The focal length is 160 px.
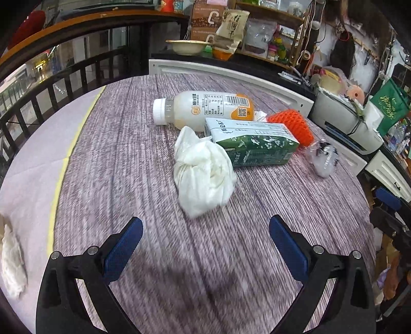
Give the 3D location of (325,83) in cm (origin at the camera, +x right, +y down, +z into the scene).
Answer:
(50.1, -37.5, 43.5)

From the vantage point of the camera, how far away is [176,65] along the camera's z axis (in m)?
0.588

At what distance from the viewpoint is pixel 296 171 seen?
0.692ft

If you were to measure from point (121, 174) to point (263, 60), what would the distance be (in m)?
0.788

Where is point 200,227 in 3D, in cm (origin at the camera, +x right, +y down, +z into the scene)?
(-0.5, 5.2, 14.5)

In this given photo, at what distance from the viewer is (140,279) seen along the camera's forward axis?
0.104 meters

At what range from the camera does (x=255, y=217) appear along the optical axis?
0.158 m

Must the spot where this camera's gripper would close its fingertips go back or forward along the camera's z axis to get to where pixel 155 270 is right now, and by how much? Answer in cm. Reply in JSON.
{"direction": "back", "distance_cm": 1.8}

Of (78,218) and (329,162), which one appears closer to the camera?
(78,218)

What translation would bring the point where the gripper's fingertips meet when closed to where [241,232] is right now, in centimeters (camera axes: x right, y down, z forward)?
(3.5, 2.4, 1.5)

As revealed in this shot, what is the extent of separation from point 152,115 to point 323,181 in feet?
1.029

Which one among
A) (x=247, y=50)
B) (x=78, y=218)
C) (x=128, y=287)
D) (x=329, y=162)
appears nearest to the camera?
(x=128, y=287)

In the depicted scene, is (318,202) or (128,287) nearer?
(128,287)

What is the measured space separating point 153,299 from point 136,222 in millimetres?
71

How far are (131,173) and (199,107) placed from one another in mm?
119

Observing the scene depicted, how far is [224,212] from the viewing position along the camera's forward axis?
0.518 ft

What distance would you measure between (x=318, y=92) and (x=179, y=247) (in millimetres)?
691

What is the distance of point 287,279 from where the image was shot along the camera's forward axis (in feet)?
0.372

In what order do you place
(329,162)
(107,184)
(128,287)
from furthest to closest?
(329,162) → (107,184) → (128,287)

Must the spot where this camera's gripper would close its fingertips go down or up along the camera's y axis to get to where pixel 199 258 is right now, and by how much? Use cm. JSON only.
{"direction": "down", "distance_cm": 4.2}

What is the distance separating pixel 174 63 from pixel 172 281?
77.0 cm

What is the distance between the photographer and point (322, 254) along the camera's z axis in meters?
0.057

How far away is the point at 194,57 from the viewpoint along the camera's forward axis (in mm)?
555

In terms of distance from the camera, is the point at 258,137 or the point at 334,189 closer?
the point at 258,137

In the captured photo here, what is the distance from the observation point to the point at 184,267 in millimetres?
118

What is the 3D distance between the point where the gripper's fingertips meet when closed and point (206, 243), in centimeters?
3.1

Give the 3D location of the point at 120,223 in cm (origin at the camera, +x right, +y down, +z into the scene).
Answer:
(-8.6, 5.0, 13.5)
